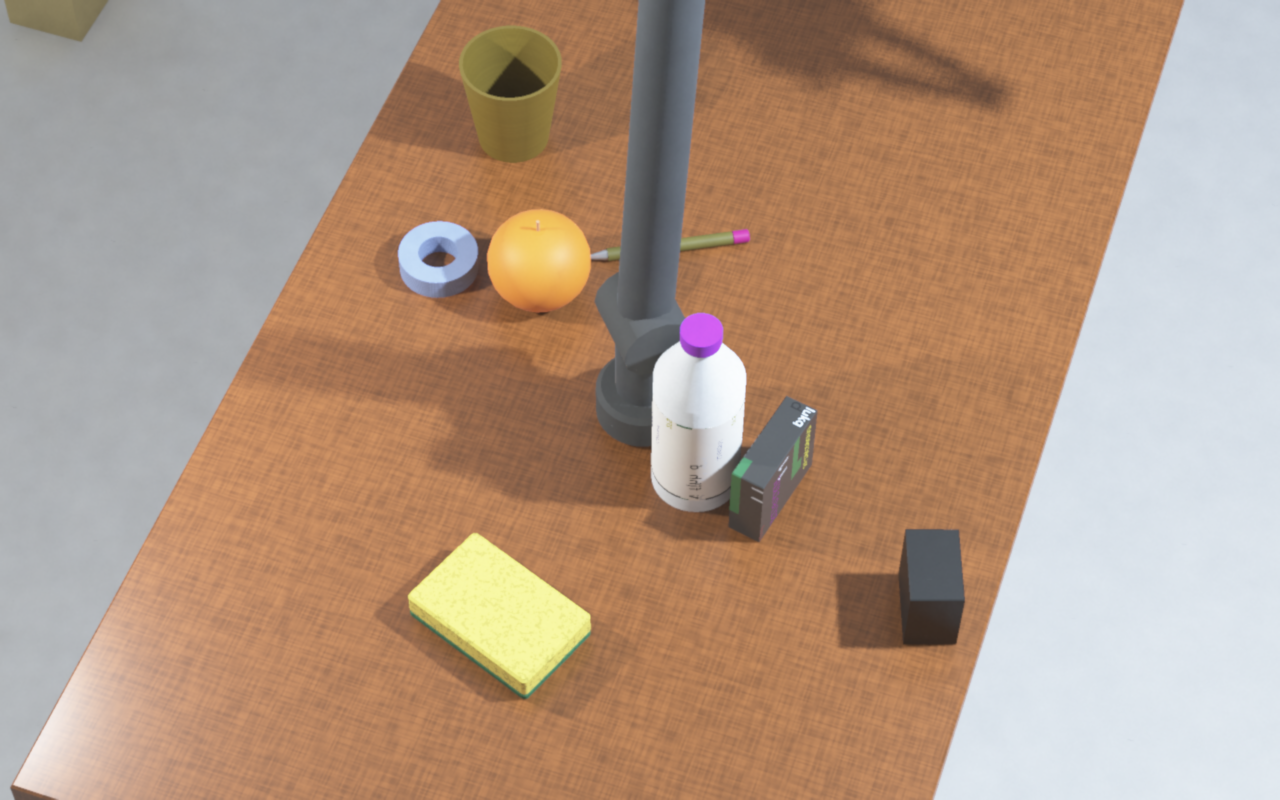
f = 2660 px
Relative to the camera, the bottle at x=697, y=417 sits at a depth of 1.90 m.
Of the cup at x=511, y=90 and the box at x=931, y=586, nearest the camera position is the box.
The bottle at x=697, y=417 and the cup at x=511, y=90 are 0.44 m apart.
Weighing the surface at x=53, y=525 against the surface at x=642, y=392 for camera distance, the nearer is the surface at x=642, y=392.
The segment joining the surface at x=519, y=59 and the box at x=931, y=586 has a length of 0.60 m.
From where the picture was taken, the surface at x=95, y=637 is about 1.93 m away.
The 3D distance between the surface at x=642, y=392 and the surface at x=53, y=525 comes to 1.29 m.
